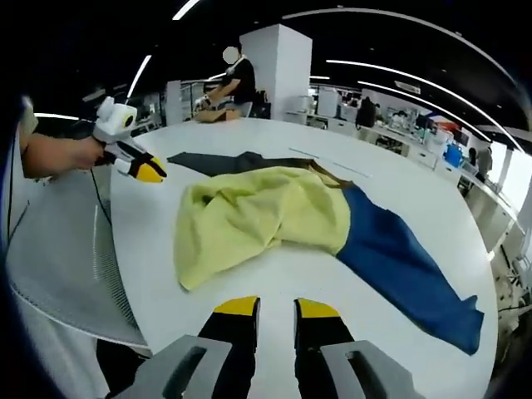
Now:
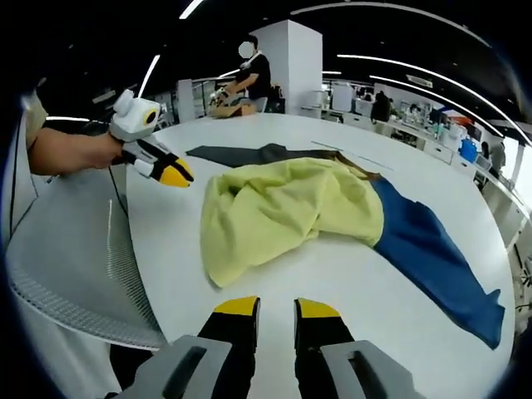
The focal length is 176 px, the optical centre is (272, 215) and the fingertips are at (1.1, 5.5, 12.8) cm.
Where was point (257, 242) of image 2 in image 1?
[221, 250]
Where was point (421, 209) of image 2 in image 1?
[391, 217]
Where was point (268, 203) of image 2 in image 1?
[236, 212]
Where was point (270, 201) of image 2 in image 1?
[238, 211]
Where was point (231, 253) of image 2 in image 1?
[198, 259]
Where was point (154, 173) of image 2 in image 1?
[131, 170]
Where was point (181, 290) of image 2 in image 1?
[156, 291]
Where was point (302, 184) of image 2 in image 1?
[270, 194]
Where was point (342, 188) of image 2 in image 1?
[309, 197]
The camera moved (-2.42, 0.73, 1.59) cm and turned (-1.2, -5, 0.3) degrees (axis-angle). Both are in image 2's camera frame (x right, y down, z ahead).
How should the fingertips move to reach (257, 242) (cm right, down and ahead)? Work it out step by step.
In image 1: (221, 250)
Lens distortion: too large to triangulate
Depth ≈ 17.0 cm
Right of the camera = (x − centre x) × depth / focal length = (257 − 272) × 17.0 / 176 = -1.4 cm
Down from the camera = (y − centre y) × depth / focal length = (242 − 215) × 17.0 / 176 = 2.6 cm
From the fingertips = (right, down, depth) − fingertips = (-1.4, 2.6, 17.0) − (1.1, 5.5, 12.8) = (-2.5, -2.9, 4.2) cm
Would the fingertips close on that exact spot? no
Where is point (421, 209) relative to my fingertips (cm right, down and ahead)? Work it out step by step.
In image 1: (391, 217)
Lens distortion: too large to triangulate
Depth ≈ 20.6 cm
Right of the camera ≈ 23.7 cm
Down from the camera ≈ -1.0 cm
From the fingertips = (right, down, depth) − fingertips = (23.7, -1.0, 20.6) − (1.1, 5.5, 12.8) = (22.6, -6.5, 7.8) cm
Would the fingertips close on that exact spot? no
